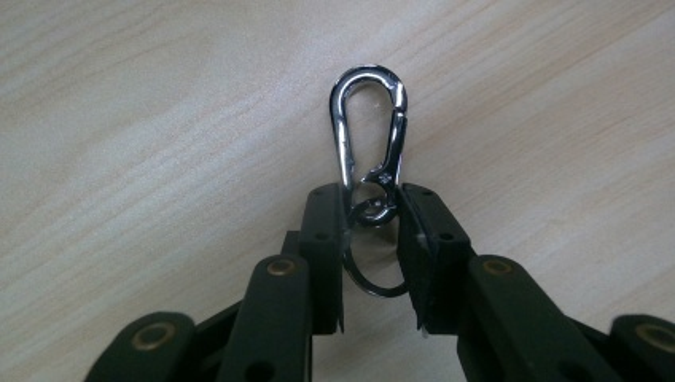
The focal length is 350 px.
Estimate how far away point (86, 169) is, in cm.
10.1
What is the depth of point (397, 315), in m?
0.12
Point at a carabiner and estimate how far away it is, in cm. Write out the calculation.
Position in the image: (368, 74)
Edge pixels: (368, 66), (368, 225)
Size in the image = 225 − 66 = 159 px
True size ≈ 4.8 cm
Depth = focal length × true size ÷ size in the image = 350 × 4.8 ÷ 159 = 10.6 cm
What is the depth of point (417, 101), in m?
0.11
